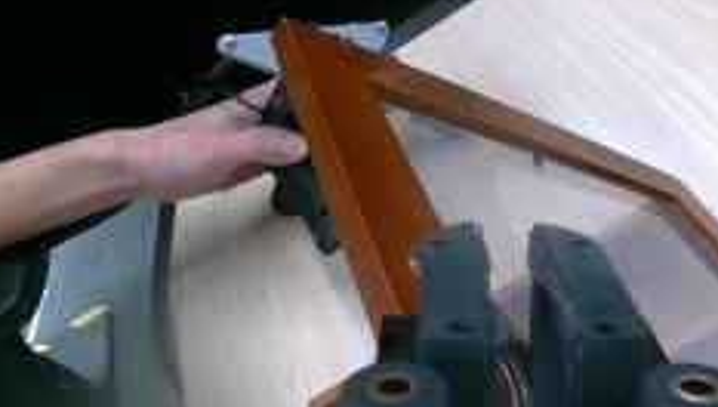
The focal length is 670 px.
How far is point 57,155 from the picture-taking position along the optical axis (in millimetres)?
444

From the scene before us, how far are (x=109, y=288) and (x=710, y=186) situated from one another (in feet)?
5.531

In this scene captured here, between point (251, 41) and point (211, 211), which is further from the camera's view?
point (211, 211)

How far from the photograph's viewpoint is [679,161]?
36.5 centimetres

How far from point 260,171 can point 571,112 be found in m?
0.212

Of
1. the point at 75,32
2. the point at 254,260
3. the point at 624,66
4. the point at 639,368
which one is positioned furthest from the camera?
the point at 75,32

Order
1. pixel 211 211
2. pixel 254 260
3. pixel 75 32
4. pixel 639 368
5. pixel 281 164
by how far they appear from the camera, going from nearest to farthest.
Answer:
pixel 639 368, pixel 281 164, pixel 254 260, pixel 211 211, pixel 75 32

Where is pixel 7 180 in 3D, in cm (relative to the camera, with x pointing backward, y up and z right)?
(-44.8, 1.3, -21.6)

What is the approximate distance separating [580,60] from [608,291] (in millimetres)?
408

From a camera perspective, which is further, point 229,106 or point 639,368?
point 229,106

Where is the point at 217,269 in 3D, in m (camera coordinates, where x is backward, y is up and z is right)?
(-0.508, -0.049, -0.102)

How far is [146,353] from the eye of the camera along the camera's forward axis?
1.574 m

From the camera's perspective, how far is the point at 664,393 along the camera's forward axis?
2.58 inches

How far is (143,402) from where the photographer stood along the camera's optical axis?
1.482m

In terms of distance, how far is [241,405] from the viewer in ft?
1.364

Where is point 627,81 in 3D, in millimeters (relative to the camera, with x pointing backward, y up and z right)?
(-423, 80, 175)

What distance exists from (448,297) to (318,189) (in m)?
0.306

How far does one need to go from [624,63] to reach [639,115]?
0.170 ft

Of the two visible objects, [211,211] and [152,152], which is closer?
[152,152]

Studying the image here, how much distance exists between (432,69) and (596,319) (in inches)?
18.46

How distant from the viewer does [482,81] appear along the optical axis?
1.617 feet

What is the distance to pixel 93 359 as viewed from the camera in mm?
1648

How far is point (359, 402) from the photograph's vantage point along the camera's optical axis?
0.221ft
